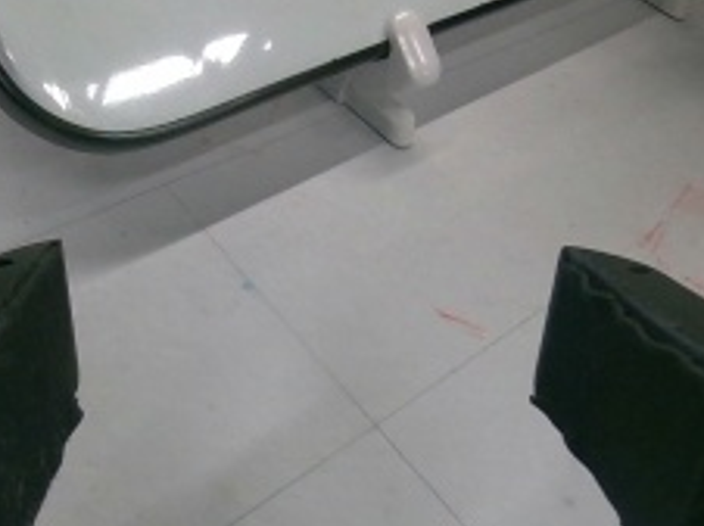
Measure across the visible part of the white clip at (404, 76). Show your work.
Real size ≈ 3.3 cm
Endpoints: (361, 120), (434, 48)
Apparent size = √((434 − 361)² + (120 − 48)²) = 103 px
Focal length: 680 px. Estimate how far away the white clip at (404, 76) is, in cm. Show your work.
Distance = focal length × real size ÷ apparent size = 680 × 3.3 ÷ 103 = 21.8 cm
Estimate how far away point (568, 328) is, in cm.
9.9
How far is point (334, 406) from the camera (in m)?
0.163
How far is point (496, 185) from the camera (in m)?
0.216
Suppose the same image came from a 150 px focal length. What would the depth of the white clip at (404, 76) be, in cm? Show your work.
Distance = focal length × real size ÷ apparent size = 150 × 3.3 ÷ 103 = 4.8 cm
